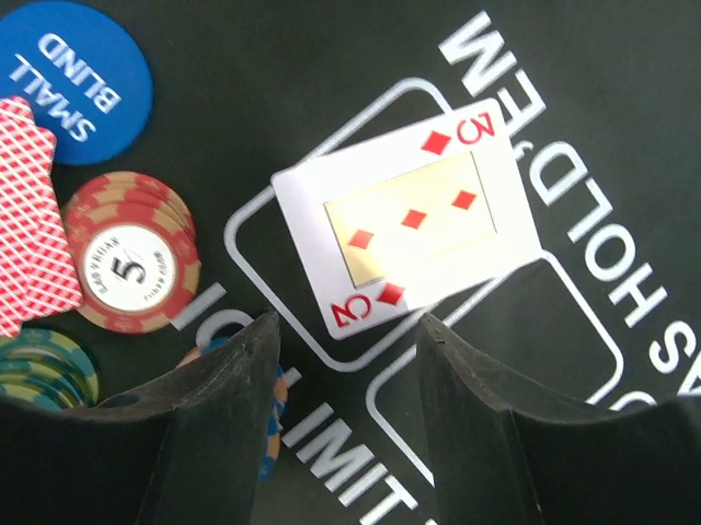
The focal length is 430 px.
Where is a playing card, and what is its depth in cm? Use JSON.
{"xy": [410, 216], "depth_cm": 15.7}
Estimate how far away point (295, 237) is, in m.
0.152
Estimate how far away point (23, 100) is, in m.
0.125
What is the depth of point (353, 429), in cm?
16.3
